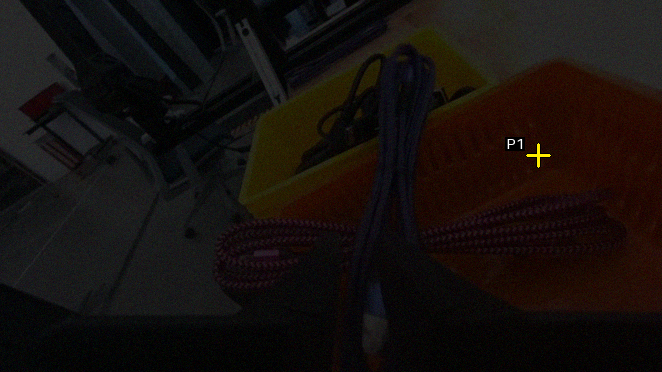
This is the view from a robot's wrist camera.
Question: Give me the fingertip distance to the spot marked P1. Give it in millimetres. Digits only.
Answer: 120

